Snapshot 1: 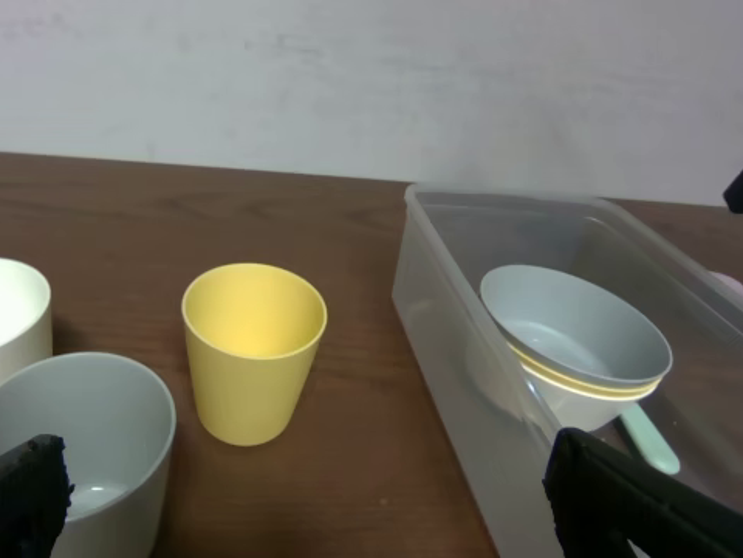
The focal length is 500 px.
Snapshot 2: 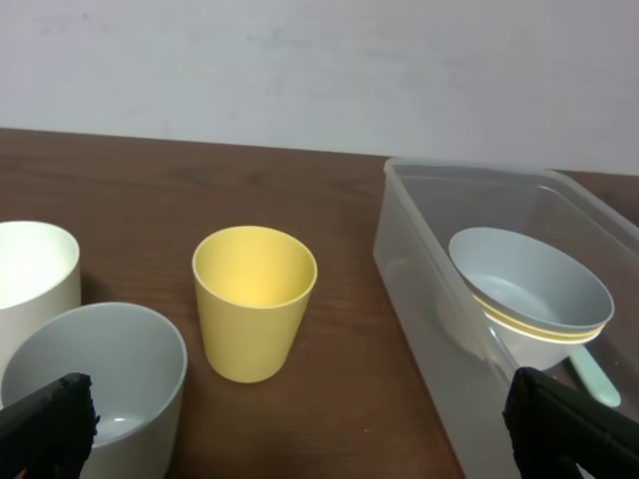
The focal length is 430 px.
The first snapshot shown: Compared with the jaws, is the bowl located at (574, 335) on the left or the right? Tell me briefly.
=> Confirmed: right.
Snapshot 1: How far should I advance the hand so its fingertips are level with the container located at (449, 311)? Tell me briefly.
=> Roughly 18.7 cm ahead of the tips.
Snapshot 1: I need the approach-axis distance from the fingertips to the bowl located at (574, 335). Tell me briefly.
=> Something like 24.1 cm.
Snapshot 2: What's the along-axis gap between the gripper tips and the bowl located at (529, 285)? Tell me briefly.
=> 24.3 cm in the pointing direction.
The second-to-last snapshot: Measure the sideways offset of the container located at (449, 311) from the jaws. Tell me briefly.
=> Estimate: 8.9 cm right.
